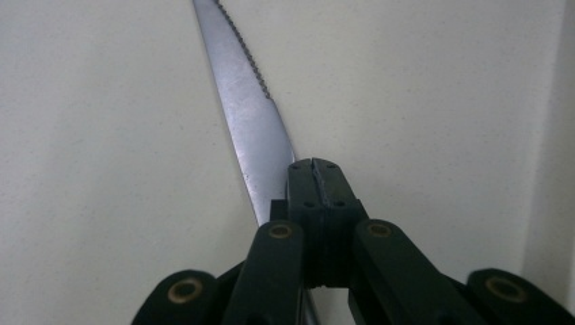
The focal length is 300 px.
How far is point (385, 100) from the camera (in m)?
0.12
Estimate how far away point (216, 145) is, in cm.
12.1
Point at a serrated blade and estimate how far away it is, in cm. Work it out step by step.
Pixel: (247, 115)
Edges: (224, 113), (271, 99)
Size in pixels = sqrt((271 - 224)^2 + (113 - 99)^2) = 49 px
True size ≈ 1.9 cm
Depth = focal length * true size / size in pixels = 300 * 1.9 / 49 = 11.6 cm
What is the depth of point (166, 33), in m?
0.13
